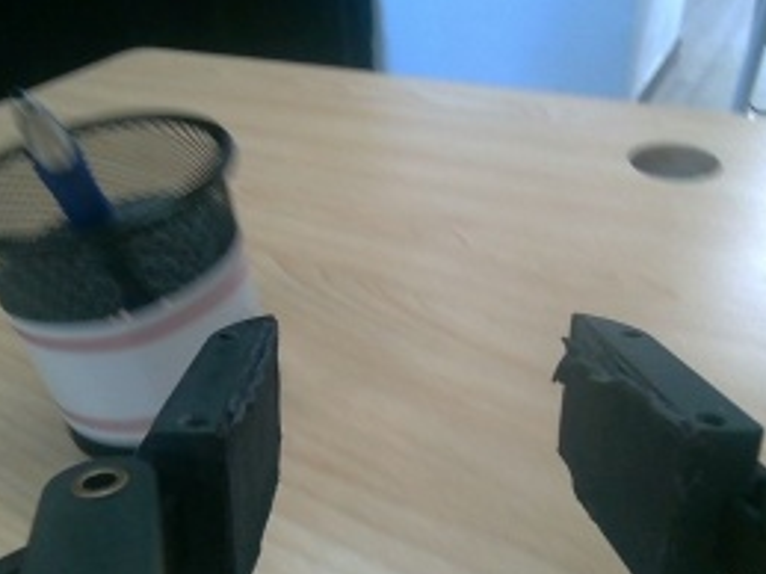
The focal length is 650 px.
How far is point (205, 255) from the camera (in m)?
0.201
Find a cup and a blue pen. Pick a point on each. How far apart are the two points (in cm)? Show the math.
Cup: pixel (119, 291), depth ≈ 18.6 cm
Blue pen: pixel (63, 170), depth ≈ 17.8 cm
Difference across the image ≈ 3.6 cm
Depth difference = 18.6 − 17.8 = 0.8 cm
Distance = √(difference across the image² + depth difference²) = √(3.6² + 0.8²) = 3.7 cm
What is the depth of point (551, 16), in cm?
168.5
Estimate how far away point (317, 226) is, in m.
0.355
